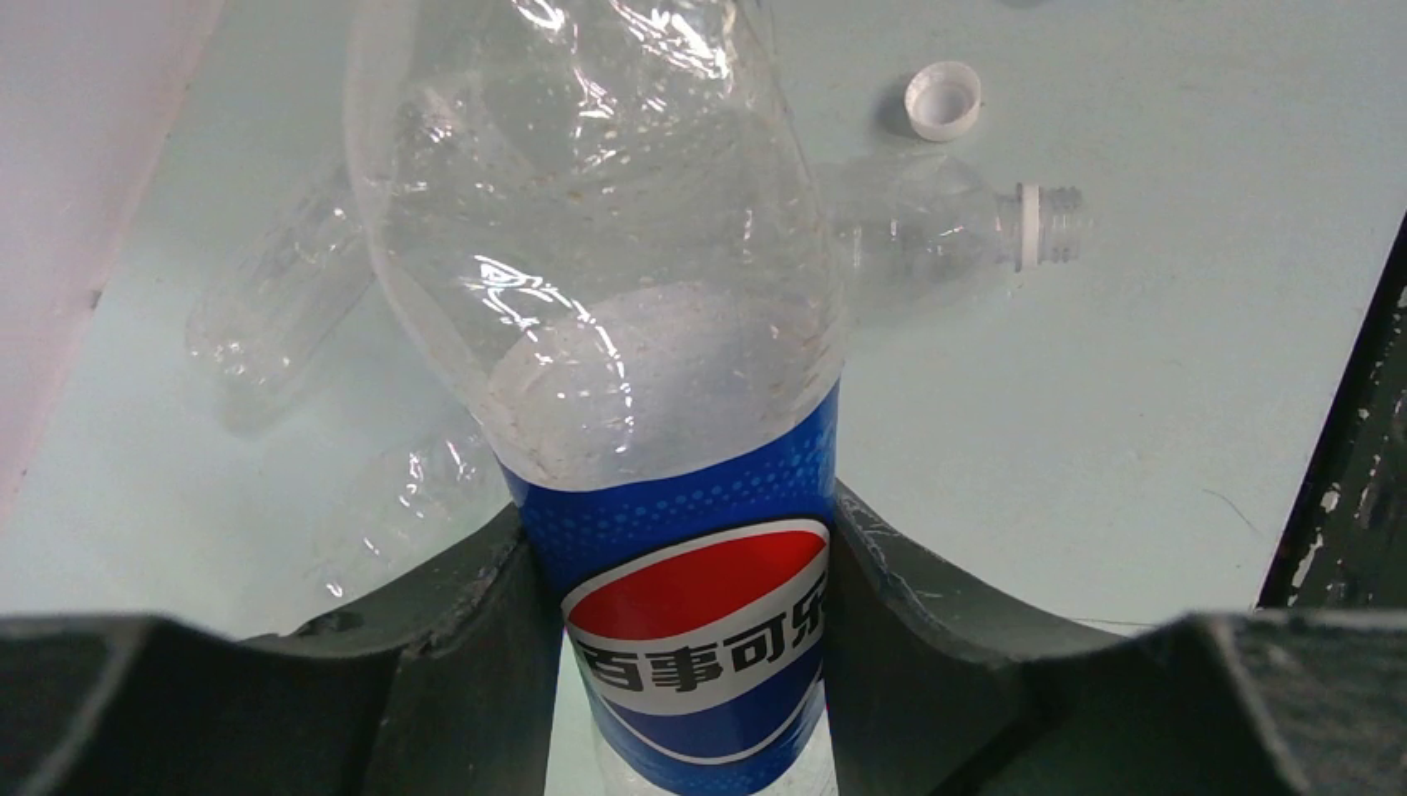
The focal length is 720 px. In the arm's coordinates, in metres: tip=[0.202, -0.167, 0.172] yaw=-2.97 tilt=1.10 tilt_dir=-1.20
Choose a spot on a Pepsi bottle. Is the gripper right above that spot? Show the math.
Pepsi bottle: at (664, 332)
Going straight down, the gripper lands at: (696, 484)
Offset right in the picture ≈ 0.021 m (measured in the arm's xy plane; from this camera angle, the point appears left of the landing spot)
Offset up in the picture ≈ 0.015 m
Picture right, in the arm's axes = (cos(yaw), sin(yaw)) = (cos(-2.97), sin(-2.97)) = (-0.985, -0.171)
Picture up, in the arm's axes = (-sin(yaw), cos(yaw)) = (0.171, -0.985)
Move = offset right × picture right + offset up × picture up = 0.021 × (-0.985, -0.171) + 0.015 × (0.171, -0.985) = (-0.018, -0.018) m
Target = tip + move = (0.202, -0.167) + (-0.018, -0.018) = (0.184, -0.185) m
Distance to move = √((-0.018)² + (-0.018)²) = 0.025 m
Lined up (within 0.02 m)? 0.025 ≥ 0.02, so no
